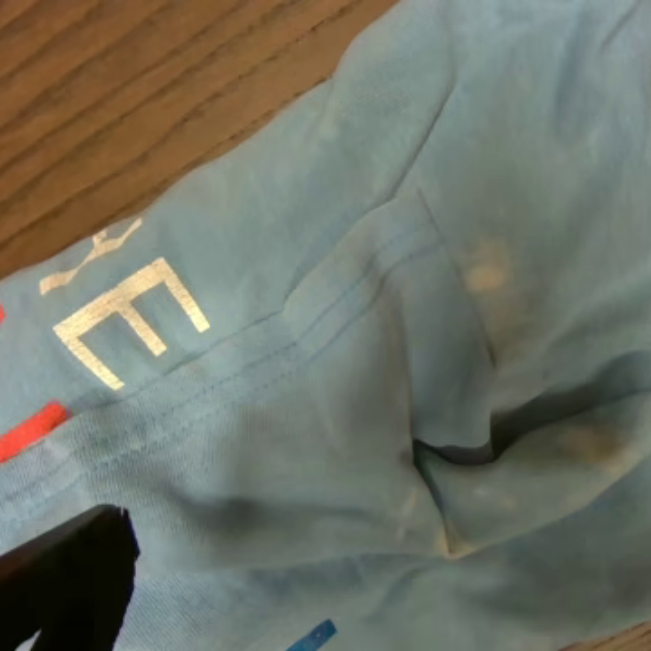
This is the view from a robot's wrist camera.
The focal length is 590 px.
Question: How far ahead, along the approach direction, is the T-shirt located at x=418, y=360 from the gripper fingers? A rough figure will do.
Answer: Around 7 centimeters to go.

